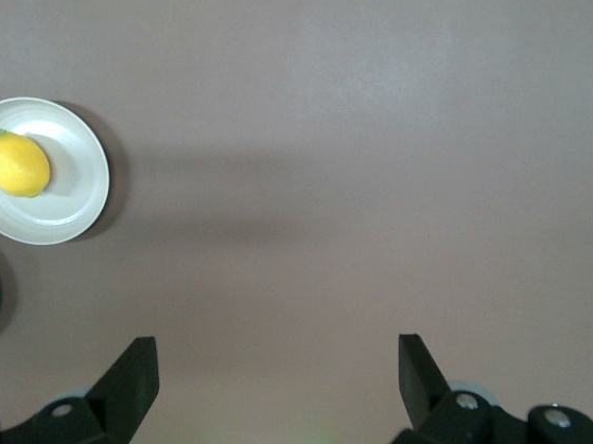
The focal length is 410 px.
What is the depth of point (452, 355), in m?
0.62
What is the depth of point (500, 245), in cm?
58.5
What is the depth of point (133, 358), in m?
0.13
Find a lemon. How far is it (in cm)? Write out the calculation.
Location: (17, 164)
Edges: (4, 192), (31, 139)
Size in pixels = sqrt((31 - 4)^2 + (192 - 139)^2) = 59 px
Actual size: about 7.3 cm
Depth = focal length * actual size / size in pixels = 410 * 7.3 / 59 = 50.7 cm
